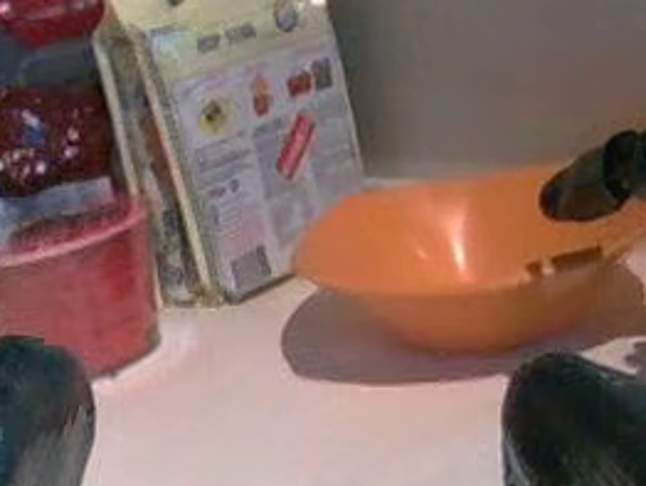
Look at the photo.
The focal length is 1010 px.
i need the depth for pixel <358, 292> 45.7 cm.
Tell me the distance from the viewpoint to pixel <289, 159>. 63.8 cm.
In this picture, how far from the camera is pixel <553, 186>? 42.3 cm.
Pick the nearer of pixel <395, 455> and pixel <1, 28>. Pixel <395, 455>.
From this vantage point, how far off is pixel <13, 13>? 67.5 cm.
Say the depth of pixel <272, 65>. 62.5 cm.
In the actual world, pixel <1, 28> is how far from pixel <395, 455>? 43.0 cm.
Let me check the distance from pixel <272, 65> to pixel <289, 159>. 5.9 cm.
